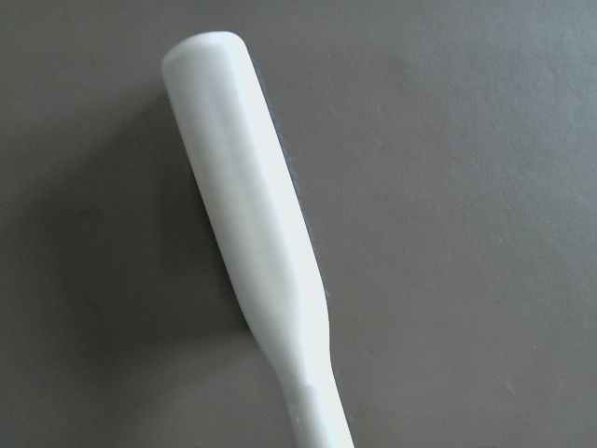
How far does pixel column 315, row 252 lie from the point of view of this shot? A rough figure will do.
~10 inches
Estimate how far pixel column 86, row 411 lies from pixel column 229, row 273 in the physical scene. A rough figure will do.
~6 inches
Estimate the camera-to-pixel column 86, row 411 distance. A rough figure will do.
~10 inches
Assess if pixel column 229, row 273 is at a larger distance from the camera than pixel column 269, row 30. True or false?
False
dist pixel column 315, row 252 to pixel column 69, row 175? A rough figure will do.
~6 inches
